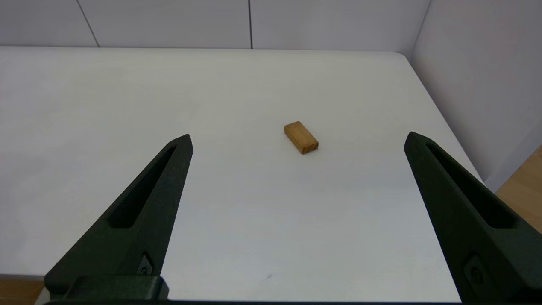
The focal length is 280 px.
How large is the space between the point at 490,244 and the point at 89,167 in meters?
0.472

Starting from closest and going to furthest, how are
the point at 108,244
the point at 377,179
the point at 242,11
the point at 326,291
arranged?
the point at 108,244
the point at 326,291
the point at 377,179
the point at 242,11

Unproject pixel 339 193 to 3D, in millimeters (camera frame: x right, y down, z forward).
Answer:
(92, 56, 371)

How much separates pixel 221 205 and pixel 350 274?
0.176 m

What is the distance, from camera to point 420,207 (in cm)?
35.2

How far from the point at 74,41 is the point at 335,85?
2.101ft

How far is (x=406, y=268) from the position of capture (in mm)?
296

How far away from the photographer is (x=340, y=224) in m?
0.337

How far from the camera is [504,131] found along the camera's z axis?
373 mm

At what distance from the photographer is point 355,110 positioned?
50.7 cm

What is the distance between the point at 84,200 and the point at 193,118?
212mm

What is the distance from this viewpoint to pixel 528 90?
34.0 cm

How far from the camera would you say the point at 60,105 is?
1.743 feet

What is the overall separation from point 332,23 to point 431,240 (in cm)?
49.4

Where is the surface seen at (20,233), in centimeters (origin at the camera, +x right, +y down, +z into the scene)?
(-30.3, 9.7, 33.3)

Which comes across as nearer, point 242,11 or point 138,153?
point 138,153

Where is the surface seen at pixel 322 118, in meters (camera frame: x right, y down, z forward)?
(0.091, -0.060, 0.491)

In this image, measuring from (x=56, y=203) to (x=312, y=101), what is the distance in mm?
434

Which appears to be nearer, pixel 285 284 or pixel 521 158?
pixel 285 284

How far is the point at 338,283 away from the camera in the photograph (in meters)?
0.286

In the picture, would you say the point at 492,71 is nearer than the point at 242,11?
Yes

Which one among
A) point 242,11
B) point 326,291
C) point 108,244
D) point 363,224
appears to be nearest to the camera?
point 108,244

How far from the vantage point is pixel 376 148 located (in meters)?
0.432
